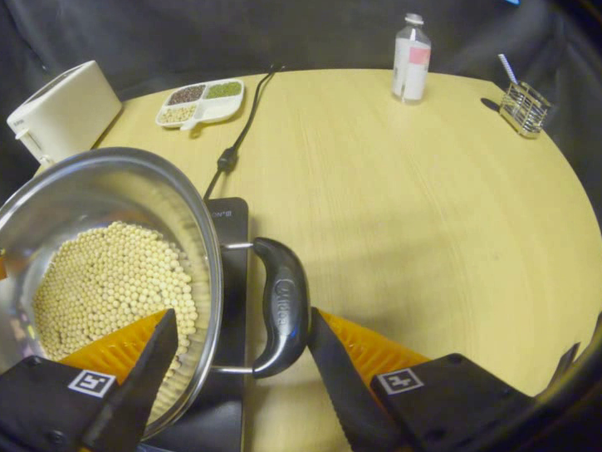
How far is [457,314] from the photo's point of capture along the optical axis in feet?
0.727

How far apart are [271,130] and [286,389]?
362 millimetres

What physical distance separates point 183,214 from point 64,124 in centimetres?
38.0

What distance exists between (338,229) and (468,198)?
189mm

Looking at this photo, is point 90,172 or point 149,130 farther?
point 149,130

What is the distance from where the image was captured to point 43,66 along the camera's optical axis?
304 mm

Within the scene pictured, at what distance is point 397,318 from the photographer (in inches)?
8.78

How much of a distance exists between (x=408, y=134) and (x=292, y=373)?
380 millimetres

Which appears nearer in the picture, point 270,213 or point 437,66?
point 270,213

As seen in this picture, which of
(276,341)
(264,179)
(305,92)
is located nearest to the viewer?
(276,341)

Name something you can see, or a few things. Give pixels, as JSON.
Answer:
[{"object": "cord plug", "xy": [227, 159]}]

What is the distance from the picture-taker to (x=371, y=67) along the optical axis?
0.537 meters

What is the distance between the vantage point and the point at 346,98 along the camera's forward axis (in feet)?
1.372

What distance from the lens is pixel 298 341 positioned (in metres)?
0.120

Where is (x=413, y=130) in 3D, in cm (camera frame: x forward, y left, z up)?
(37.0, -18.6, 16.3)

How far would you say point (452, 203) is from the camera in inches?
11.52

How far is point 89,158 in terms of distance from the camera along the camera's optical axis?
0.550ft

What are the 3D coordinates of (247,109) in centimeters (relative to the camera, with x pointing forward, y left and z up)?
(39.6, 8.1, 22.0)
